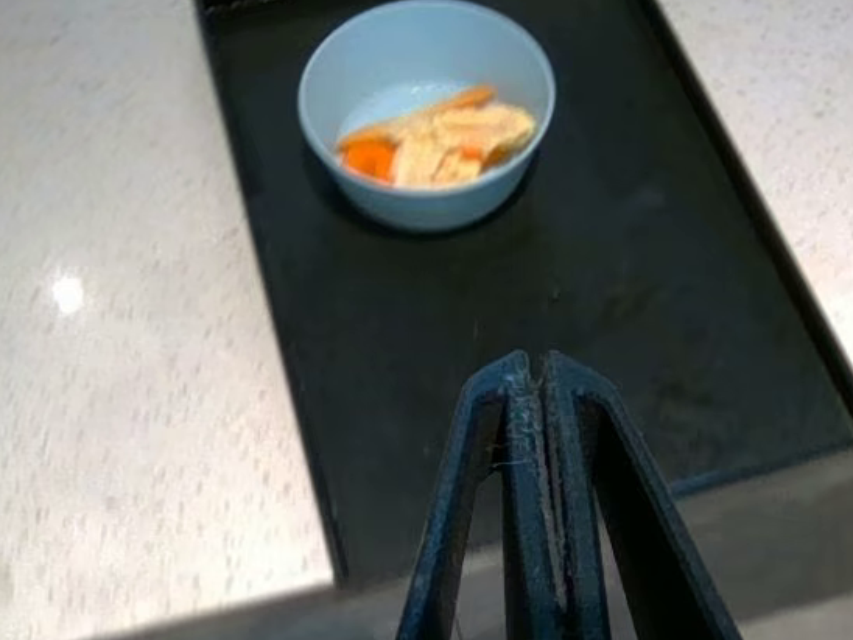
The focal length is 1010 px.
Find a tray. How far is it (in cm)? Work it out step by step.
Location: (624, 270)
Edge pixels: (266, 288), (745, 169)
Size in pixels = √((745 − 266)² + (288 − 169)²) = 494 px
True size ≈ 25.3 cm
Depth = focal length × true size ÷ size in pixels = 1010 × 25.3 ÷ 494 = 51.7 cm
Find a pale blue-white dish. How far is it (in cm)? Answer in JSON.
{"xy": [424, 49], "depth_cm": 51.6}
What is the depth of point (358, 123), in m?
0.516
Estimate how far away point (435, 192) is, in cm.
46.4
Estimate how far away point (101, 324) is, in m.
0.491
